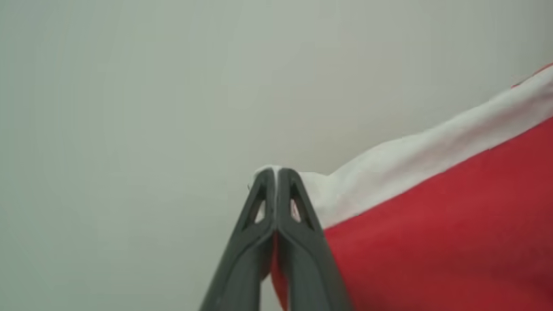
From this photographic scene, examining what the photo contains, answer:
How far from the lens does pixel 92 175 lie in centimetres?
31.0

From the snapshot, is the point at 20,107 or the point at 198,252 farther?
the point at 198,252

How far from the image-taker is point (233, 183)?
386 millimetres

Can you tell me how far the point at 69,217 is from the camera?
304 millimetres

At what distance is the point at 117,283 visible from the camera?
33.0 cm

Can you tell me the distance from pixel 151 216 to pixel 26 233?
11.1cm

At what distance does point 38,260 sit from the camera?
11.59 inches

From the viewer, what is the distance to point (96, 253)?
1.042ft

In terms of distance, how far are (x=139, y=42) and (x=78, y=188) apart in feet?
0.566

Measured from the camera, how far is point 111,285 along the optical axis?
1.074 ft

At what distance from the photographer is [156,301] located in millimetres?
350

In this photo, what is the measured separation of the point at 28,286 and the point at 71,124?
0.158 metres

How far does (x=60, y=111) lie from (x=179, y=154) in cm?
11.6

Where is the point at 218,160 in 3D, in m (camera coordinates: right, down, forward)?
(-0.067, 0.006, 0.377)

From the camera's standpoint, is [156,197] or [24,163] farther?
[156,197]

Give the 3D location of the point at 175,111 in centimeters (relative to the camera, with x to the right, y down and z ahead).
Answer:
(-11.0, -4.7, 35.9)

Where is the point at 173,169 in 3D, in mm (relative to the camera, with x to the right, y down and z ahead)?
(-111, 15, 348)

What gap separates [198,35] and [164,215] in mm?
212

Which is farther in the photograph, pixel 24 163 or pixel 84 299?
pixel 84 299

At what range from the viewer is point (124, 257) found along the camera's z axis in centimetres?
33.0

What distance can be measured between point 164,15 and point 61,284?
306 mm
